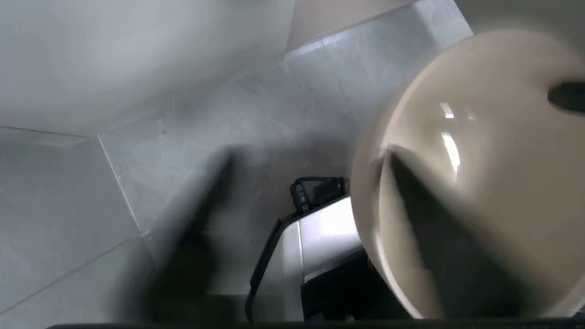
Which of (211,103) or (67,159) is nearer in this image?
(67,159)

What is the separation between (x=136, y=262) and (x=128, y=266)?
0.114 ft

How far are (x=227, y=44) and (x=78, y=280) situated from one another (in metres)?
0.427

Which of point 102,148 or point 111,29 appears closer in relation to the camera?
point 111,29

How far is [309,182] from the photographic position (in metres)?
0.529

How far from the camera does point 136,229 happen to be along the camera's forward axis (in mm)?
685

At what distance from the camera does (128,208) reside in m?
0.682

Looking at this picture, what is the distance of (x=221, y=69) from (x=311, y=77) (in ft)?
0.905

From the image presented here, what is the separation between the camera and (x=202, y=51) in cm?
40.2

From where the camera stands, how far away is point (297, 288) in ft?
1.568

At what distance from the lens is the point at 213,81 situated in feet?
1.783

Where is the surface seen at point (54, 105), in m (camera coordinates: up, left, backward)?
(0.079, 0.295, -0.375)

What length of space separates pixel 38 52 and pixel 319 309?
0.480m

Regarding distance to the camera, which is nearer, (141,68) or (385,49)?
(141,68)

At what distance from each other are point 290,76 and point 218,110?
0.187 metres

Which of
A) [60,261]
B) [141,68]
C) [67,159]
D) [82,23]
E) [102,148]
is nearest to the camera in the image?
[82,23]

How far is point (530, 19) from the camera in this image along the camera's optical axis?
0.522 meters

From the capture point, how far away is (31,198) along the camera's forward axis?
44.0 cm

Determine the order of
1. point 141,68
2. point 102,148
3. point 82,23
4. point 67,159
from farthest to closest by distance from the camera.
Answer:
point 102,148 > point 67,159 > point 141,68 > point 82,23

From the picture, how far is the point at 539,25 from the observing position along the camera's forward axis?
1.689ft

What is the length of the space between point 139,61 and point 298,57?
43.3 cm

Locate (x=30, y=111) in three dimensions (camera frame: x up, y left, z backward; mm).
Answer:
(69, 316, -365)

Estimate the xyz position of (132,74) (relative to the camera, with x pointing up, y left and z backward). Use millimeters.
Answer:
(119, 200, -380)
